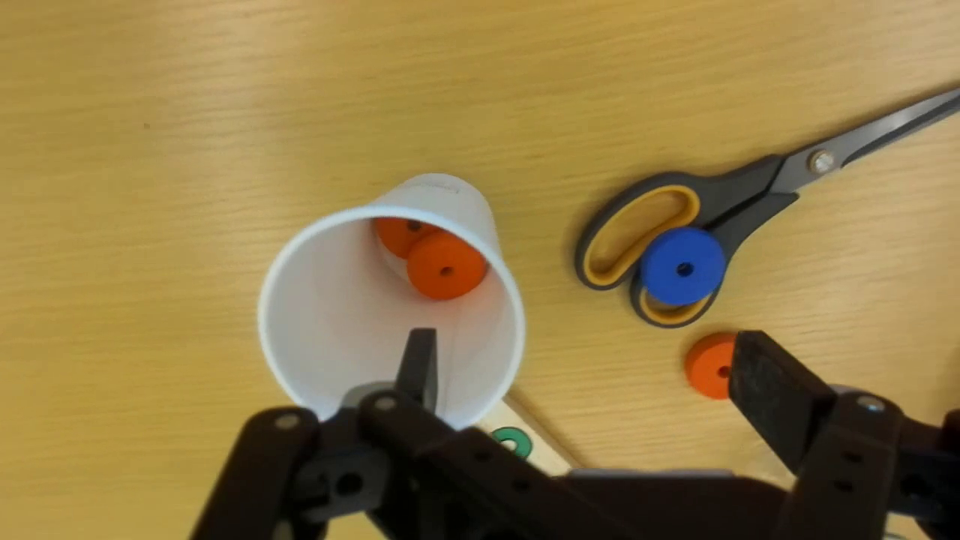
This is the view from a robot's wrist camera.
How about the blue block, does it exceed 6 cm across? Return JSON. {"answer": false}
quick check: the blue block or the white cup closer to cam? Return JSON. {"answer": "white cup"}
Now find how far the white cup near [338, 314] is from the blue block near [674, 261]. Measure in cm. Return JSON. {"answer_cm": 15.0}
